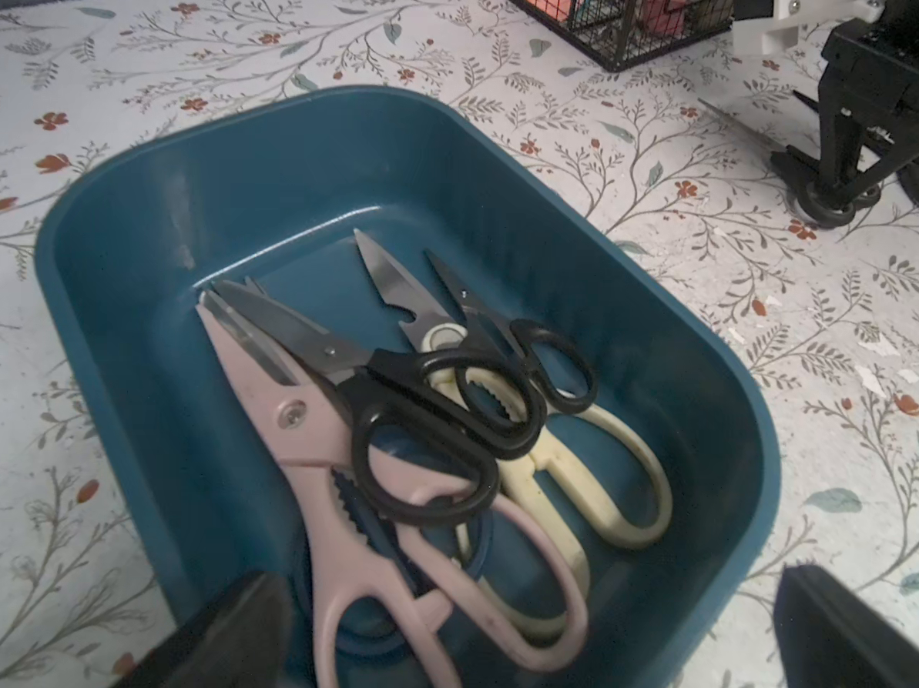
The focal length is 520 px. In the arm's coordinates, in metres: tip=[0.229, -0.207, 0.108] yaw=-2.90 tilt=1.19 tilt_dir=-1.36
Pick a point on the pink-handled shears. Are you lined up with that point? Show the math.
Pink-handled shears: at (300, 429)
Going straight down, the gripper lands at: (505, 657)
Gap right in the picture ≈ -0.076 m
Gap up in the picture ≈ 0.066 m
Picture right, in the arm's axes = (cos(yaw), sin(yaw)) = (cos(-2.90), sin(-2.90)) = (-0.971, -0.239)
Picture up, in the arm's axes = (-sin(yaw), cos(yaw)) = (0.239, -0.971)
Move = gap right × picture right + gap up × picture up = -0.076 × (-0.971, -0.239) + 0.066 × (0.239, -0.971) = (0.090, -0.046) m
Target = tip + move = (0.229, -0.207) + (0.090, -0.046) = (0.319, -0.253) m
Length of the move = √(0.090² + (-0.046)²) = 0.101 m
Lined up (within 0.02 m)? 0.101 ≥ 0.02, so no
